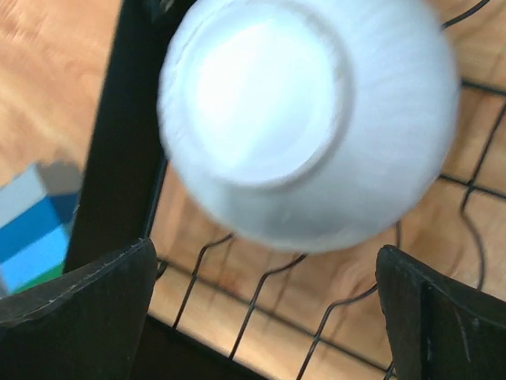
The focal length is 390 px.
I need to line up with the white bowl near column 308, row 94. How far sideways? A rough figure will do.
14 mm to the right
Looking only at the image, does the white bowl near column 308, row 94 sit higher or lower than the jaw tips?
Higher
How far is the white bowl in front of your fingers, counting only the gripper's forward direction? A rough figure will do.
About 9 mm
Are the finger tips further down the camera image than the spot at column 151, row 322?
No
